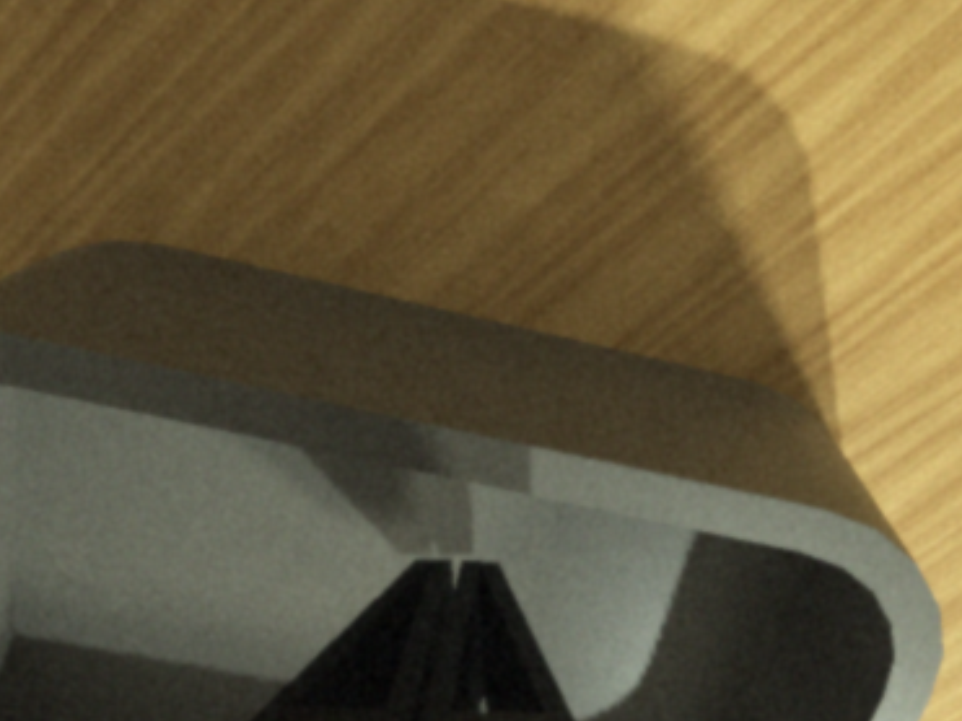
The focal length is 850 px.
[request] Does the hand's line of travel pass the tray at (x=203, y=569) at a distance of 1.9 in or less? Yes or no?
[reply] Yes.
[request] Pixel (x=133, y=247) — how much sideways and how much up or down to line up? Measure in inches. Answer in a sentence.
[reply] Aligning the claw with pixel (x=133, y=247) in the end effector's frame takes 1.2 in left and 1.4 in up.
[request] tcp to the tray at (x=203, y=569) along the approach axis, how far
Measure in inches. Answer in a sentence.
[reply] The approach depth from the fingertips to the tray at (x=203, y=569) is about 0.4 in.
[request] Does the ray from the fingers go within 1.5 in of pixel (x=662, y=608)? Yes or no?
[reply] Yes.
